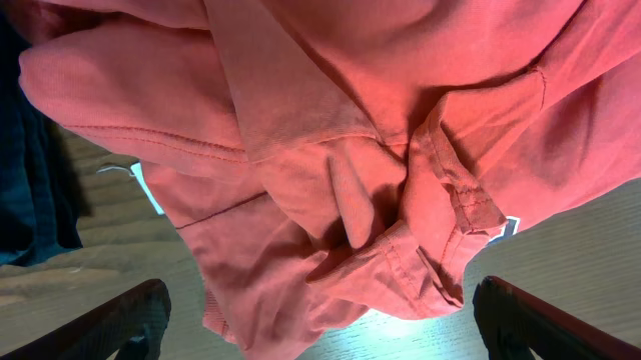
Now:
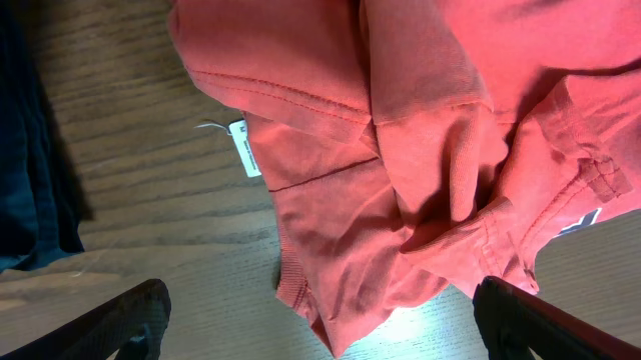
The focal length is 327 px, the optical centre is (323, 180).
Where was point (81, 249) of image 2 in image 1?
[79, 245]
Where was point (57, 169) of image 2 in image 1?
[55, 164]
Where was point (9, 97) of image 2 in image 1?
[5, 91]
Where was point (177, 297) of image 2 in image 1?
[176, 293]
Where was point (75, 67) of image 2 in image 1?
hidden
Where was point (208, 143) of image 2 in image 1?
hidden
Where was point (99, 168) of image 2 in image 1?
[97, 163]
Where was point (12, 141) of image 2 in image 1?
[9, 136]
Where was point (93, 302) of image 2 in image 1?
[92, 298]
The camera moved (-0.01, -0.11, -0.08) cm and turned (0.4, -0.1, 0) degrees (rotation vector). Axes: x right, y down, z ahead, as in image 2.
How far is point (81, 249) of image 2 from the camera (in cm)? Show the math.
Match in image 1: (79, 245)
Lens distortion: small
Without the rotation = (79, 245) rotated by (-0.4, 0.1, 0) degrees = (80, 247)
Shift in y = 247 - 249 = -2 px, too small to triangulate
Depth ≈ 17.3 cm
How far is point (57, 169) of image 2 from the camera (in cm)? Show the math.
Match in image 1: (55, 164)
Lens distortion: small
Without the rotation = (55, 164) rotated by (-0.4, 0.1, 0) degrees = (56, 166)
Shift in y = 166 - 169 = -3 px, too small to triangulate
Depth ≈ 17.2 cm
